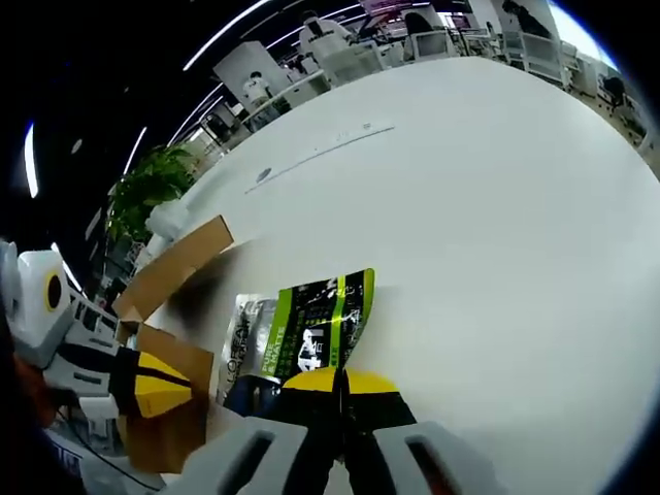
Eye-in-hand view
Estimate the distance from the camera to pixel column 238, row 269.
[A] 0.167 meters
[B] 0.075 meters
[C] 0.112 meters
[D] 0.247 meters
[D]

Please report the distance between the lens and pixel column 472, row 427.
[A] 0.274 meters
[B] 0.142 meters
[C] 0.073 meters
[C]

Estimate the distance from the camera to pixel column 461, row 168.
[A] 0.612 meters
[B] 0.315 meters
[C] 0.084 meters
[D] 0.162 meters
[D]

